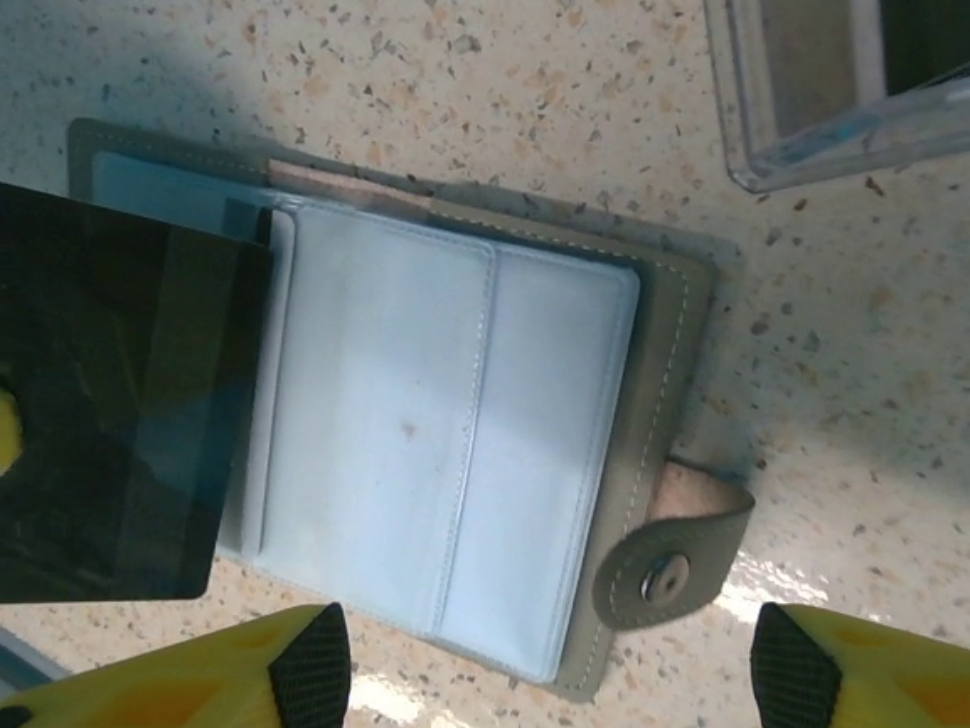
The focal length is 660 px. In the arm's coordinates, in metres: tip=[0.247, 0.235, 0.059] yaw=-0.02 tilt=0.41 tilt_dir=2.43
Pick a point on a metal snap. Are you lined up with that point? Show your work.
Metal snap: pixel (664, 580)
Where the gripper would land: (618, 522)
Gap right in the picture ≈ 0.012 m
Gap up in the picture ≈ 0.000 m
Picture right, in the arm's axes = (cos(yaw), sin(yaw)) = (cos(-0.02), sin(-0.02)) = (1.000, -0.020)
Picture up, in the arm's axes = (-sin(yaw), cos(yaw)) = (0.020, 1.000)
Move = gap right × picture right + gap up × picture up = 0.012 × (1.000, -0.020) + 0.000 × (0.020, 1.000) = (0.012, 0.000) m
Target = tip + move = (0.247, 0.235) + (0.012, 0.000) = (0.259, 0.235) m
Distance to move = √(0.012² + 0.000²) = 0.012 m
Lined up (within 0.02 m)? 0.012 < 0.02, so yes
